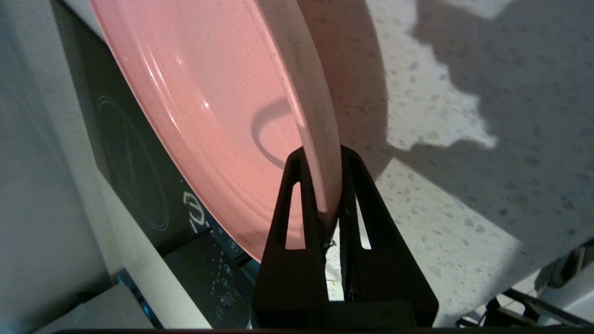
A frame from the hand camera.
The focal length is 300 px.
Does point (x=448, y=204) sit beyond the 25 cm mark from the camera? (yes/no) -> No
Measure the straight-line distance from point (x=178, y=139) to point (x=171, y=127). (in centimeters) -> About 1 cm apart.
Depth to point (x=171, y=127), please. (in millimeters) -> Maybe 227 mm.
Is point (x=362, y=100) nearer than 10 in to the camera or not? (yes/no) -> Yes
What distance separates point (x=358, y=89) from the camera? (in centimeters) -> Around 15 cm.
